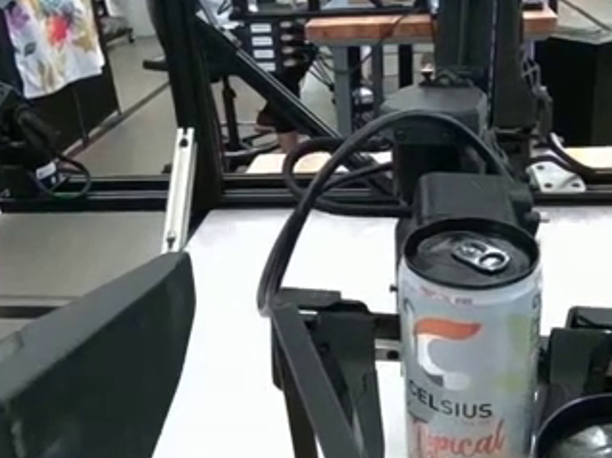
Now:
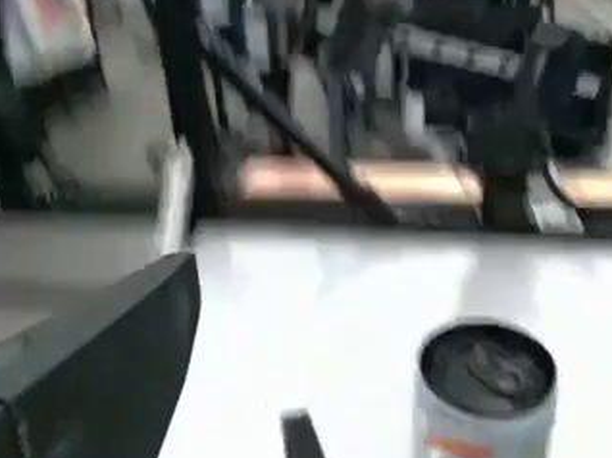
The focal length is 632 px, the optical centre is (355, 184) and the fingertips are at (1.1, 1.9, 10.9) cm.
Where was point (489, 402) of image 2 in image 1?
[474, 278]
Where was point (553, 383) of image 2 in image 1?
[537, 262]
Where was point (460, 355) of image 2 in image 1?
[444, 244]
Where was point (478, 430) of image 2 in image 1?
[463, 304]
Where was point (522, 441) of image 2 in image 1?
[509, 315]
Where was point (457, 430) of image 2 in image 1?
[443, 308]
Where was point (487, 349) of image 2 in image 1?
[471, 238]
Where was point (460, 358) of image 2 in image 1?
[444, 247]
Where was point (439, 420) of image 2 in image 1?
[425, 300]
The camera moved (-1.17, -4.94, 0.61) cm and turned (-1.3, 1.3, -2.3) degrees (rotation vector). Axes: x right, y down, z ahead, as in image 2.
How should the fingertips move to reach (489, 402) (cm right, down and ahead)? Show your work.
Same point in image 1: (474, 278)
Lens distortion: small
Without the rotation = (474, 278) rotated by (1.3, -1.3, 2.3) degrees = (455, 267)
Parallax in y = 267 − 402 = -135 px
Pixels from centre = 267 − 184 = 83 px
Depth = (focal length × move down − pixels from centre × move ahead) / parallax = (632 × (-4.94) − 83 × 0.61) / (-135) = (-3122.08 − 50.63) / (-135) = -3172.71 / (-135) = 23.5 cm
Right of the camera = (x − centre x) × depth / focal length = (489 − 355) × 23.5 / 632 = 5.0 cm
Down from the camera = (y − centre y) × depth / focal length = (402 − 184) × 23.5 / 632 = 8.1 cm
Offset = (right, down, depth) − fingertips = (5.0, 8.1, 23.5) − (1.1, 1.9, 10.9) = (3.9, 6.2, 12.6) cm
Between the fingers? no
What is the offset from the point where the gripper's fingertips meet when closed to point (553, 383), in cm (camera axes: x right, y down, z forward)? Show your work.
Same point in image 1: (537, 262)
Lens distortion: small
Without the rotation = (537, 262) rotated by (1.3, -1.3, 2.3) degrees = (518, 254)
Parallax in y = 254 − 383 = -129 px
Pixels from centre = 254 − 184 = 70 px
Depth = (focal length × move down − pixels from centre × move ahead) / parallax = (632 × (-4.94) − 70 × 0.61) / (-129) = (-3122.08 − 42.7) / (-129) = -3164.78 / (-129) = 24.5 cm
Right of the camera = (x − centre x) × depth / focal length = (553 − 355) × 24.5 / 632 = 7.7 cm
Down from the camera = (y − centre y) × depth / focal length = (383 − 184) × 24.5 / 632 = 7.7 cm
Offset = (right, down, depth) − fingertips = (7.7, 7.7, 24.5) − (1.1, 1.9, 10.9) = (6.6, 5.8, 13.6) cm
Between the fingers? no
